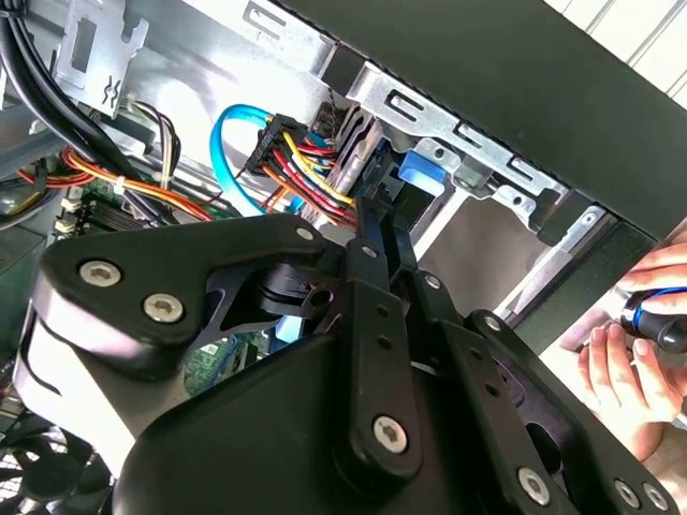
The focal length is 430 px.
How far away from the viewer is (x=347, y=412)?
67 mm

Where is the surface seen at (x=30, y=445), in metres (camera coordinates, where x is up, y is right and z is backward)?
(-0.152, -0.248, -0.334)

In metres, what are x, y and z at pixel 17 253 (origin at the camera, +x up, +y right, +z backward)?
(0.001, -0.239, -0.309)

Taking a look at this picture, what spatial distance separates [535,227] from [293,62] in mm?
103

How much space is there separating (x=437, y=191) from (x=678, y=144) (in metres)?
0.075

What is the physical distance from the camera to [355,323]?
8.7 cm

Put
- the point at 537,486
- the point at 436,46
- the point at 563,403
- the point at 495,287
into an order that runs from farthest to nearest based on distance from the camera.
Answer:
the point at 495,287
the point at 436,46
the point at 563,403
the point at 537,486

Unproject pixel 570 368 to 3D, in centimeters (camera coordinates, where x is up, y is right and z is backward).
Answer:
(-10.8, 21.8, -40.3)

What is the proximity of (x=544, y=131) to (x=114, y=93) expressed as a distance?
0.717 feet

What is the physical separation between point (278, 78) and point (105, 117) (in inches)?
4.76

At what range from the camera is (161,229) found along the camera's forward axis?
88 millimetres

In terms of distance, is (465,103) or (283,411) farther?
(465,103)

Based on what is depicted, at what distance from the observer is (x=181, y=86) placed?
284mm

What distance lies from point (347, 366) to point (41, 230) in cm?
35.2

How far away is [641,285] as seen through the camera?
341 mm

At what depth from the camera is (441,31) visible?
115 millimetres

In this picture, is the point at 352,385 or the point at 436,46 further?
the point at 436,46

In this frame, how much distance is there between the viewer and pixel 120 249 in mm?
79

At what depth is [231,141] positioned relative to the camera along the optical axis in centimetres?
30.3

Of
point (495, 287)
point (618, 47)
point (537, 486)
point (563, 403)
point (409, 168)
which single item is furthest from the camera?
point (618, 47)

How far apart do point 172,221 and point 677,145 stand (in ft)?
0.788

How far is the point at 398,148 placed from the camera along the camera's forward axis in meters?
0.150
